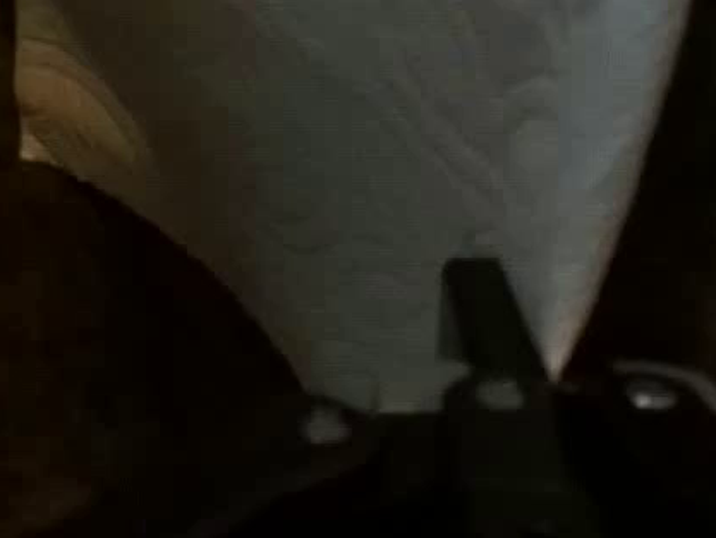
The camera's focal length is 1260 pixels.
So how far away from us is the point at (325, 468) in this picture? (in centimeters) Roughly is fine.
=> 11cm
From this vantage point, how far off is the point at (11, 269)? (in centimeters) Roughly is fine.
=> 29cm
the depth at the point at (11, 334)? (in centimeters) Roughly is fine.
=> 29cm
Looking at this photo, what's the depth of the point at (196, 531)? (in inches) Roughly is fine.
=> 4in
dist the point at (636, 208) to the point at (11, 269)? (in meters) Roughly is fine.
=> 0.15m
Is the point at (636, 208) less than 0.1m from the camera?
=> no
